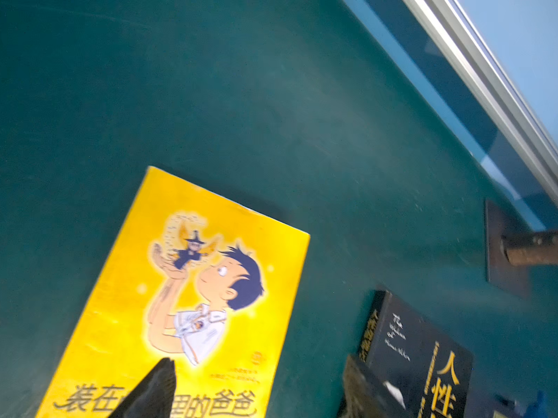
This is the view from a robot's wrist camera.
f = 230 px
**Need the left-right offset of the yellow book seen at [182, 289] wrt the fingertips.**
The left/right gap between the gripper fingers and the yellow book seen at [182, 289] measures 61 mm left.

**How much more must the gripper move forward for its fingers to be level with the yellow book seen at [182, 289]?**
Looking down the gripper's axis, the fingertips are behind the yellow book seen at [182, 289] by 77 mm.

